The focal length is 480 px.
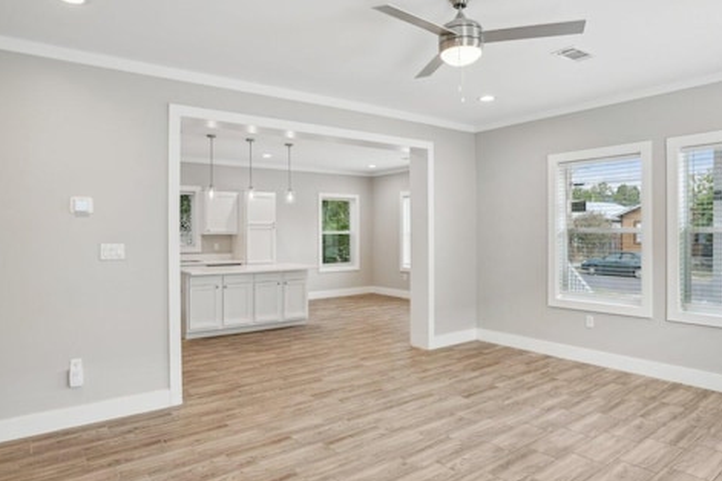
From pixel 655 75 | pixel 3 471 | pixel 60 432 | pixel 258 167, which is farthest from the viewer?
pixel 258 167

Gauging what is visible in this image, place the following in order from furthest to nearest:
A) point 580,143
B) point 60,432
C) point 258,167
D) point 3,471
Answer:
point 258,167
point 580,143
point 60,432
point 3,471

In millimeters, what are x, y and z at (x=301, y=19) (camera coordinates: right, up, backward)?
(-374, 1387, -2982)

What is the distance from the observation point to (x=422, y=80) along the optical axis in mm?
4140

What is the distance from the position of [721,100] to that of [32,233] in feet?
18.0

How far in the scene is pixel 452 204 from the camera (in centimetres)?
586

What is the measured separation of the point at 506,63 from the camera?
12.3 ft

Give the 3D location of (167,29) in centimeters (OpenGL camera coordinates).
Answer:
(-127, 139, -314)

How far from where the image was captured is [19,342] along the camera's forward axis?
3.31 m

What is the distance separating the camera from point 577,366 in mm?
4910

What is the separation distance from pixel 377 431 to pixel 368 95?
3023mm

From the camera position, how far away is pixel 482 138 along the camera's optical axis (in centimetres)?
601

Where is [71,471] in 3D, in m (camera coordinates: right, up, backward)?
(-1.69, -1.34, -2.86)

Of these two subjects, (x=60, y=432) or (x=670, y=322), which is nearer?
(x=60, y=432)

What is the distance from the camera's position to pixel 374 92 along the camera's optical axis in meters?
4.56

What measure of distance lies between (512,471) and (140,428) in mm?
2526

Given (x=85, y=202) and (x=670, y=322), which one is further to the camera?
(x=670, y=322)

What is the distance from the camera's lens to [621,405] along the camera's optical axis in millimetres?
3858

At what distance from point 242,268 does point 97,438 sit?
367cm

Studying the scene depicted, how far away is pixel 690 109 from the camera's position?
4.23 meters

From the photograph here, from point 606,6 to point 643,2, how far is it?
0.20 metres

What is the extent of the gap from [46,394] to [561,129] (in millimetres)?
5255

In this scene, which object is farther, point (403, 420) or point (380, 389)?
point (380, 389)
